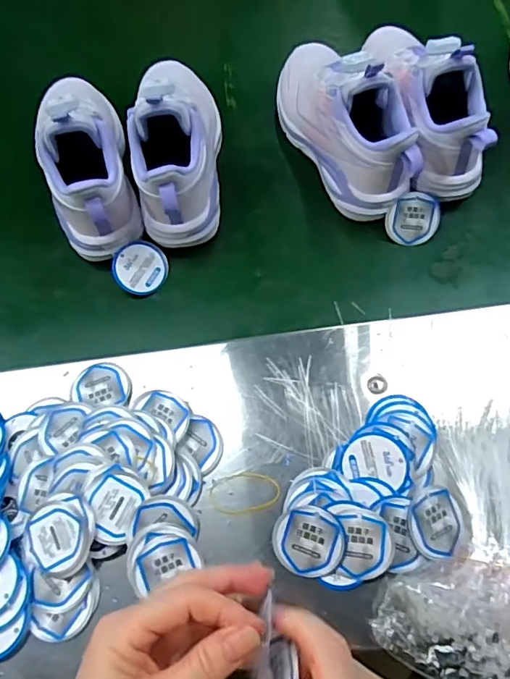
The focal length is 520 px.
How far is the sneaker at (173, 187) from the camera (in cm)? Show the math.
Edges: (174, 60), (174, 248)
Physical size across the line of sight: about 17.8 cm
Apparent size = 248 - 60 = 188 px
Distance from the camera = focal length * physical size / apparent size = 520 * 17.8 / 188 = 49.2 cm
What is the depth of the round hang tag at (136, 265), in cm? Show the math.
Edges: (111, 268), (168, 268)
Physical size across the line of sight: about 5.4 cm
Apparent size = 168 - 111 = 57 px
Distance from the camera = focal length * physical size / apparent size = 520 * 5.4 / 57 = 49.3 cm
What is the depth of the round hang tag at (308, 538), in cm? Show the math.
Edges: (271, 542), (345, 542)
Physical size across the line of sight: about 5.2 cm
Apparent size = 345 - 271 = 74 px
Distance from the camera = focal length * physical size / apparent size = 520 * 5.2 / 74 = 36.5 cm
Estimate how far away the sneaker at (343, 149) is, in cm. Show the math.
Edges: (296, 47), (400, 197)
Physical size across the line of sight: about 17.5 cm
Apparent size = sqrt((400 - 296)^2 + (197 - 47)^2) = 183 px
Distance from the camera = focal length * physical size / apparent size = 520 * 17.5 / 183 = 49.7 cm
